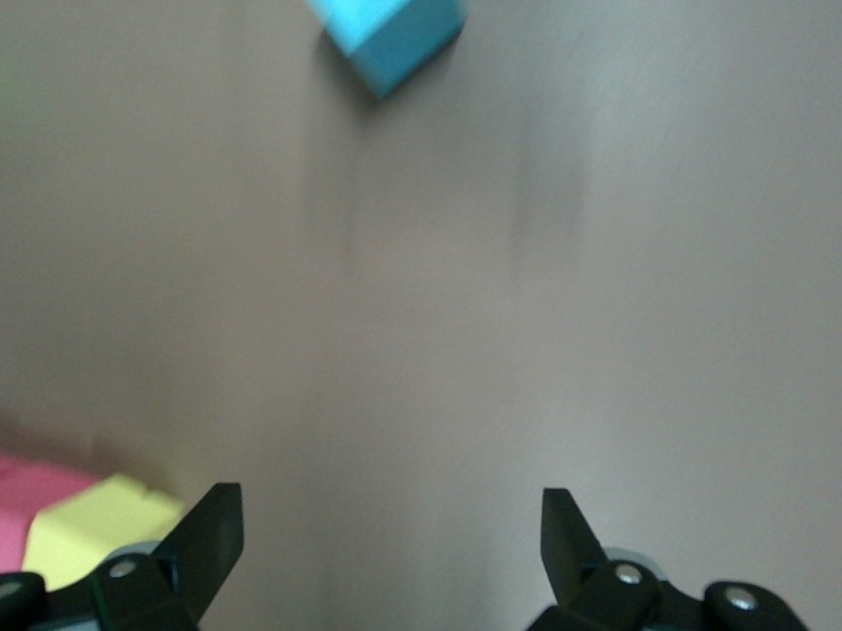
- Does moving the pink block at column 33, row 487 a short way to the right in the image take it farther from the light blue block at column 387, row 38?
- No.
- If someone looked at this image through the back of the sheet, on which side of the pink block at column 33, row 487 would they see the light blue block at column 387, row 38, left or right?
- Left.
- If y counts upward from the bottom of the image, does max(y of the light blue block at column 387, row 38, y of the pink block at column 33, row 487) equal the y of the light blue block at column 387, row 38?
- Yes.
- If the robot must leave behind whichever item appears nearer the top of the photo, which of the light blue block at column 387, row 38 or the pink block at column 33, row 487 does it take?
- The pink block.
